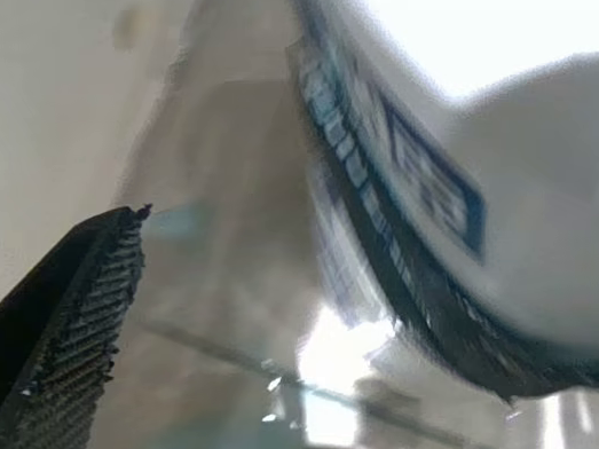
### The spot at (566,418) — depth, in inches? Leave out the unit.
10.2

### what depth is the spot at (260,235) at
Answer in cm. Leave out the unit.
28.3

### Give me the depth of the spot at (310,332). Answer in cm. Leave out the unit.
27.4

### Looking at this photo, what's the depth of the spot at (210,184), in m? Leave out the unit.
0.289

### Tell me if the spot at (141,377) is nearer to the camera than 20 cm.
nope

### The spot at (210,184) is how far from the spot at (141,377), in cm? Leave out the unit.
7.7

